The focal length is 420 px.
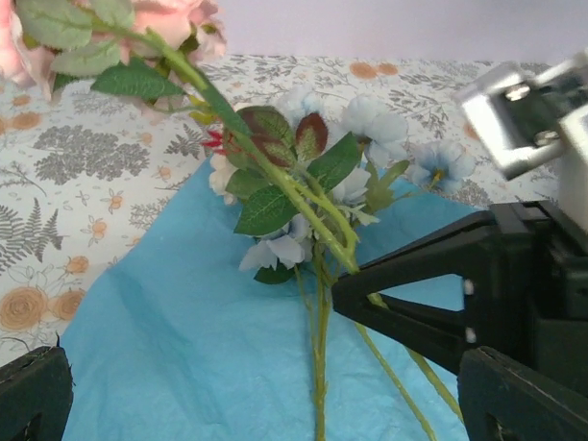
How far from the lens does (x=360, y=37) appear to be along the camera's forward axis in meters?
0.61

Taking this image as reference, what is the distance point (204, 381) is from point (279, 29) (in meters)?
0.47

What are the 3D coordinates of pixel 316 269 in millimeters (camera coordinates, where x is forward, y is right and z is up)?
(388, 20, -45)

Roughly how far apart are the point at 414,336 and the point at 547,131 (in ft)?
0.32

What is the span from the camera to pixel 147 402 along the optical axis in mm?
301

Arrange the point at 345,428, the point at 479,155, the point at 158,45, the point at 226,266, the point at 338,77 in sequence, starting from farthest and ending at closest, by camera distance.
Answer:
the point at 338,77, the point at 479,155, the point at 226,266, the point at 345,428, the point at 158,45

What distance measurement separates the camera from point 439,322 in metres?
0.20

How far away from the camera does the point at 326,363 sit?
35.6cm

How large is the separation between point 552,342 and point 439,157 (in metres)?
0.35

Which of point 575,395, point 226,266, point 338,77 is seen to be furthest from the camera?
point 338,77

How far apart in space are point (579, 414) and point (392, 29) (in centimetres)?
63.1

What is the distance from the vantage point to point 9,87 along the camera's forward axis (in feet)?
1.58

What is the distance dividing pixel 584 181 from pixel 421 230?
0.31 meters

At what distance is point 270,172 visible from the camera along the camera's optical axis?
0.21m

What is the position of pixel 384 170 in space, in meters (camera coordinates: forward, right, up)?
(0.468, 0.099, 0.055)

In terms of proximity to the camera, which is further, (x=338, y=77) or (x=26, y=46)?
(x=338, y=77)

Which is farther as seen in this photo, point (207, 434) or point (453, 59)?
point (453, 59)

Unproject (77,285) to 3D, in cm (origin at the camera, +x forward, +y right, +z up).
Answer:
(35.5, -19.3, -5.8)

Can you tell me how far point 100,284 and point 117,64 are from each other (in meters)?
0.21

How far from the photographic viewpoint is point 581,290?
13.8 centimetres

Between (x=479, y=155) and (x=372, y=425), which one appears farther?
(x=479, y=155)

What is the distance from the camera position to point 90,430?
28.8cm

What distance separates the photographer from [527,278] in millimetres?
163
